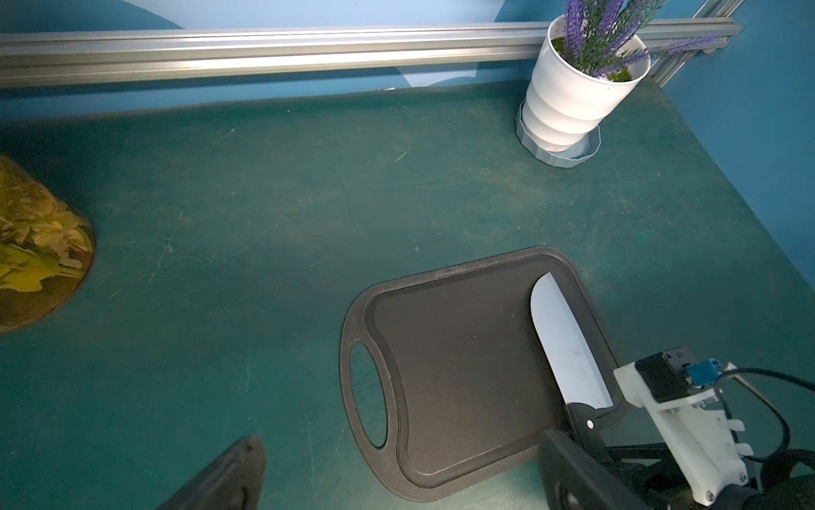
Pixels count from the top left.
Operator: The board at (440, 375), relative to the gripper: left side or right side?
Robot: right
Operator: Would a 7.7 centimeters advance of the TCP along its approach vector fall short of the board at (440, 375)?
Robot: yes
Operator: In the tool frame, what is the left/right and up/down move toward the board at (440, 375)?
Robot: right 3.9 centimeters, then down 13.6 centimeters
